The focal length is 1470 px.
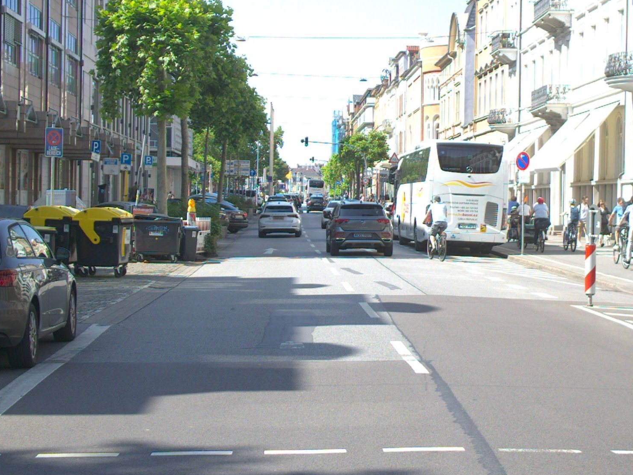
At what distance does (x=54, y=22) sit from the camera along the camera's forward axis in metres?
65.9

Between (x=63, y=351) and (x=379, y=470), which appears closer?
(x=379, y=470)

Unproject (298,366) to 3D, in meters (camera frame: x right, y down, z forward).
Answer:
(-0.17, 1.22, 14.01)

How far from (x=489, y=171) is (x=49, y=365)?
3157 centimetres

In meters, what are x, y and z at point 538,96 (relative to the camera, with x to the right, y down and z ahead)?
(11.42, -7.21, 75.34)

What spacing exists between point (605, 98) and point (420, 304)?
37.2m

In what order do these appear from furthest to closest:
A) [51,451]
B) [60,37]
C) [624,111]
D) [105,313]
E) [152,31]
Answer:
1. [60,37]
2. [624,111]
3. [152,31]
4. [105,313]
5. [51,451]

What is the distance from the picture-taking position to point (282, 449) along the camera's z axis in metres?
9.40

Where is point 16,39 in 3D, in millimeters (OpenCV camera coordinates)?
(-11645, -7629, 56956)

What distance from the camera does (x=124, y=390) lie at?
12274mm

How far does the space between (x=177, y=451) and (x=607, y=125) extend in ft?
150

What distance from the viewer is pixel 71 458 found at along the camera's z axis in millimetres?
9025

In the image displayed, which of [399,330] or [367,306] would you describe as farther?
[367,306]

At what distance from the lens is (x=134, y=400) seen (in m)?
11.7

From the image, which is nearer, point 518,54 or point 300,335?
point 300,335

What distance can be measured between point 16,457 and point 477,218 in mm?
36129

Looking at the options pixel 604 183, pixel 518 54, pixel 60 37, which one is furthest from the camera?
pixel 518 54

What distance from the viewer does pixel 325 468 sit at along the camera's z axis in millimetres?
8608

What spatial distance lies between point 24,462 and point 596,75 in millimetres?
53080

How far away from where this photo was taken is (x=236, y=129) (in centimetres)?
7175

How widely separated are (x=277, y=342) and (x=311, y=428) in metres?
6.21

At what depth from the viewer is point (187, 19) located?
1562 inches

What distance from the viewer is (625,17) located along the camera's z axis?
5464 centimetres
